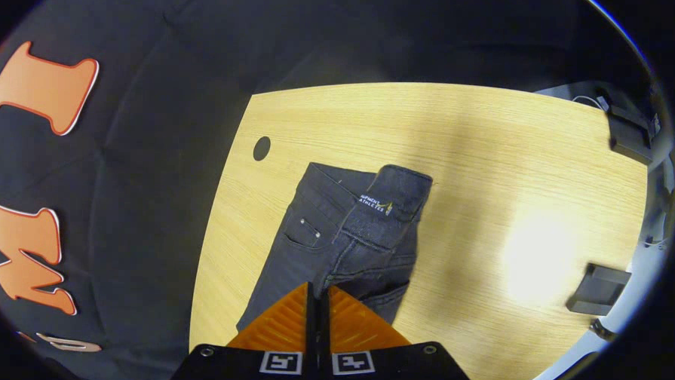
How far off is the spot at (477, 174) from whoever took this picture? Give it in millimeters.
228 millimeters
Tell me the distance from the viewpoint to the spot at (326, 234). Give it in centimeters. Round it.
32 centimeters
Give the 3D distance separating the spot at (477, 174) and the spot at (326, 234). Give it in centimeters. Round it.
21 centimeters
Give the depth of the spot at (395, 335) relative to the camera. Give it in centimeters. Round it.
9 centimeters
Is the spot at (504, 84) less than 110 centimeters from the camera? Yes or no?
yes
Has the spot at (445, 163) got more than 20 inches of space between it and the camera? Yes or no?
no
